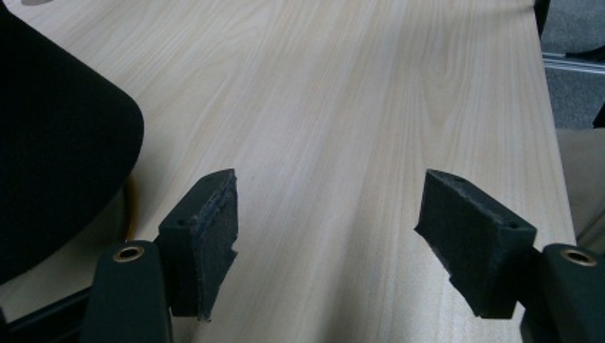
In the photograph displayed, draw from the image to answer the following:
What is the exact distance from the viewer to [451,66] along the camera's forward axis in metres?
0.233

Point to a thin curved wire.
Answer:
(130, 207)

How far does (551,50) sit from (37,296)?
1.688 meters

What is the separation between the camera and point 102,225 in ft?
0.589

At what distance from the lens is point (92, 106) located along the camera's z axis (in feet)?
0.427

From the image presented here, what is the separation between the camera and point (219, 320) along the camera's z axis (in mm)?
147

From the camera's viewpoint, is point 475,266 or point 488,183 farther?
point 488,183

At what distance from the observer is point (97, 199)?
0.116m

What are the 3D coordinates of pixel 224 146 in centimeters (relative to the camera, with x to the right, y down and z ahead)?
(-5.2, -1.7, 20.6)

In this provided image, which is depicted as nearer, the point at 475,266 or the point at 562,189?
the point at 475,266

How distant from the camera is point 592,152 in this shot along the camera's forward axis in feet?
0.894

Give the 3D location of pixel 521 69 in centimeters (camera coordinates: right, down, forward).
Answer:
(16.2, -7.6, 22.7)

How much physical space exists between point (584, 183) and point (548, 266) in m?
0.268

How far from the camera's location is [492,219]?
7.4 cm

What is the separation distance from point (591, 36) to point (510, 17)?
1513mm

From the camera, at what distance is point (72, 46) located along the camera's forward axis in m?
0.291

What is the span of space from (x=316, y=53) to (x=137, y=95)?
0.146 metres

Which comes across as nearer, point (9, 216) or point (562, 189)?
point (9, 216)
